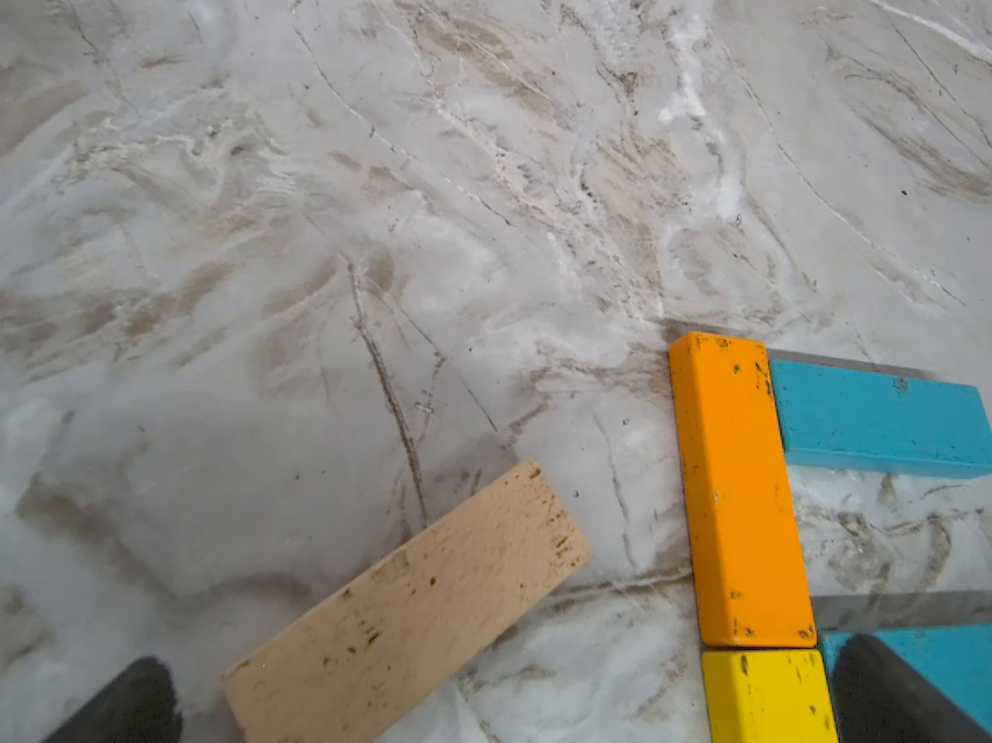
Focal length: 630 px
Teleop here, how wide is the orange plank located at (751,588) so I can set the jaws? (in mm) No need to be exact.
32

